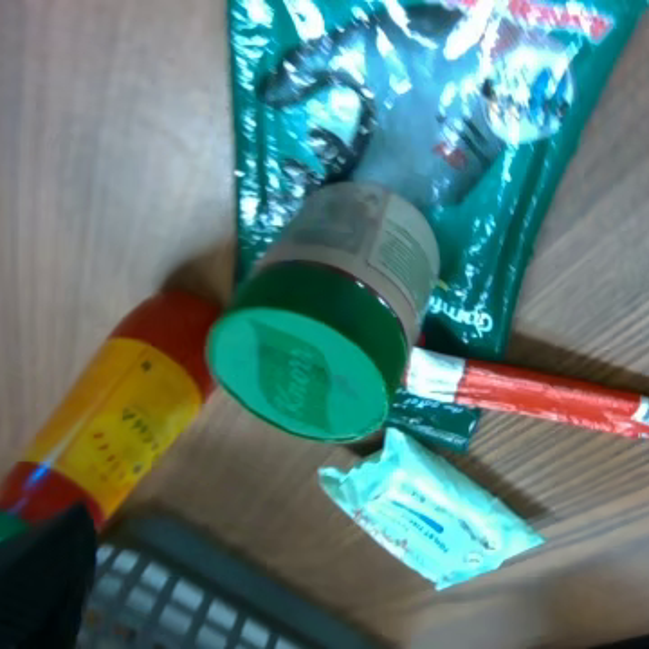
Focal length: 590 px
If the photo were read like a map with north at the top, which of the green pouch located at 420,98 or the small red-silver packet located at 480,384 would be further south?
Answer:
The small red-silver packet.
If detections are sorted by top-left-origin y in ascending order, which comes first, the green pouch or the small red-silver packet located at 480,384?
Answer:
The green pouch.
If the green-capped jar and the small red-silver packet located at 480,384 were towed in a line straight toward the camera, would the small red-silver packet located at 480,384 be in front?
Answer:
No.
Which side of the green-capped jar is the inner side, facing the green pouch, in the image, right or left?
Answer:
Right.
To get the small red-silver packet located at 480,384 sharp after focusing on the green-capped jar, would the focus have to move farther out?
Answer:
Yes.
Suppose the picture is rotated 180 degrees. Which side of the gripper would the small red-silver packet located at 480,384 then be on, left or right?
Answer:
Left.
